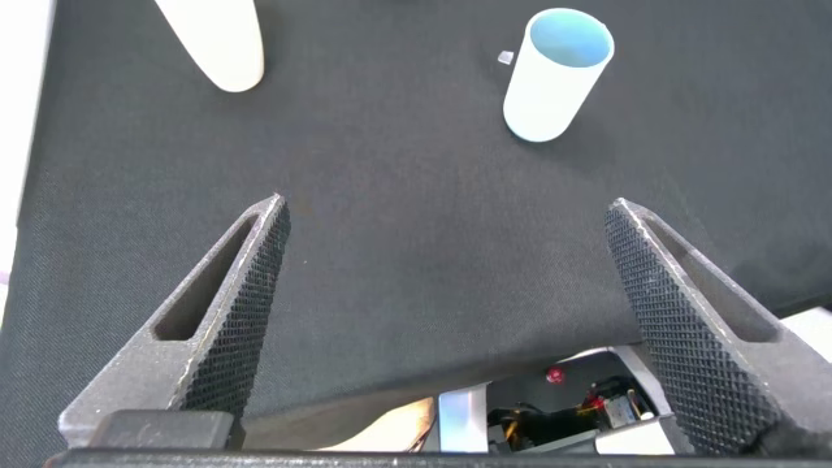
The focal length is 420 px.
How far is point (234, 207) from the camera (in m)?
0.36
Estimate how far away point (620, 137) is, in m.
0.41
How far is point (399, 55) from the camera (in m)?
0.46
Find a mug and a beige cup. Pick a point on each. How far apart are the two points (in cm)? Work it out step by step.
Mug: pixel (555, 73), depth: about 33.0 cm
Beige cup: pixel (215, 39), depth: about 35.7 cm
Difference across the image: about 28.4 cm
Depth difference = 35.7 - 33.0 = 2.7 cm
Straight-line distance = sqrt(difference across the image^2 + depth difference^2) = sqrt(28.4^2 + 2.7^2) = 28.5 cm
